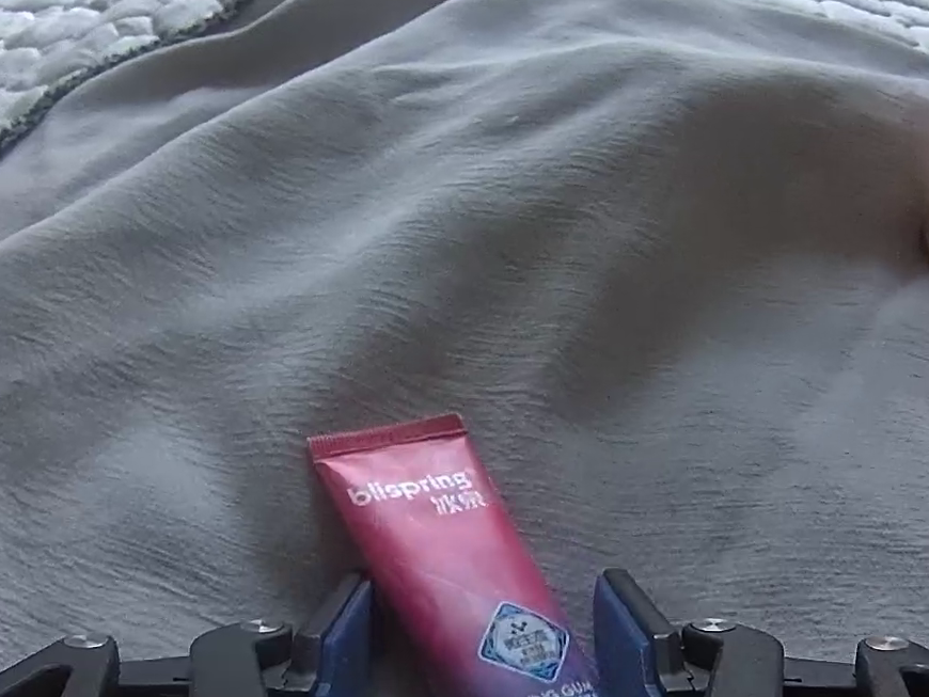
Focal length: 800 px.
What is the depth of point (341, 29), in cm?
34.4
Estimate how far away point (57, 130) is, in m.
0.31
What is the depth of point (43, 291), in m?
0.20
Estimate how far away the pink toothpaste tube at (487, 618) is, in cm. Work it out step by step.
Real size ≈ 2.7 cm
Edges: (419, 655), (547, 587)
Size in pixels = √((547 − 419)² + (655 − 587)²) = 145 px
Depth = focal length × real size ÷ size in pixels = 800 × 2.7 ÷ 145 = 14.9 cm
